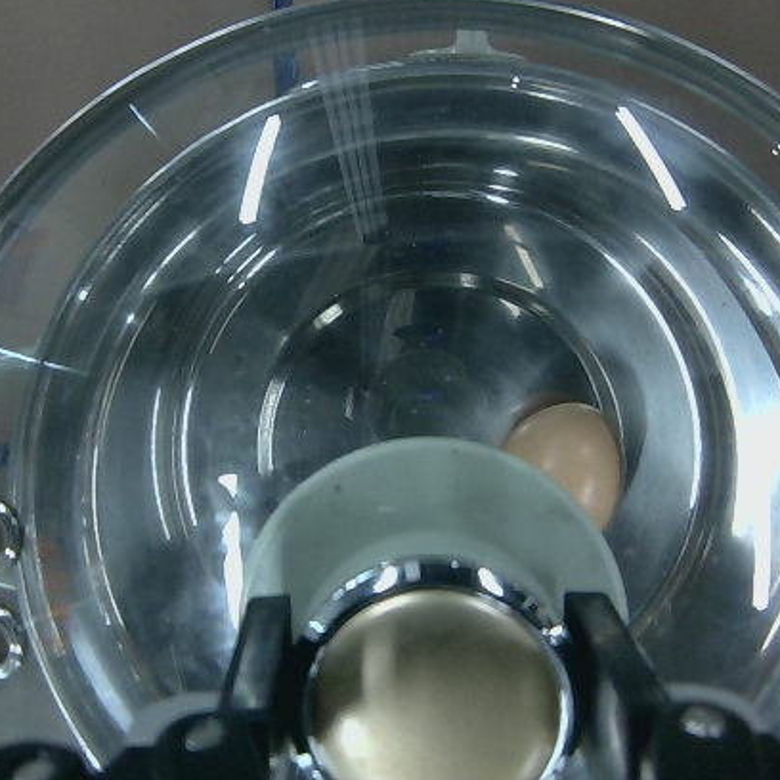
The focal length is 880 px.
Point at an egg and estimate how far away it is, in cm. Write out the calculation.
Location: (566, 438)
Edges: (531, 414), (623, 487)
Apparent size = √((623 - 531)² + (487 - 414)²) = 117 px
Physical size ≈ 3.6 cm
Distance from the camera = focal length × physical size / apparent size = 880 × 3.6 / 117 = 27.1 cm
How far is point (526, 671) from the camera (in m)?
0.131
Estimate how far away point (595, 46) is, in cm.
19.2
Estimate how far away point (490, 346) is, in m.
0.284
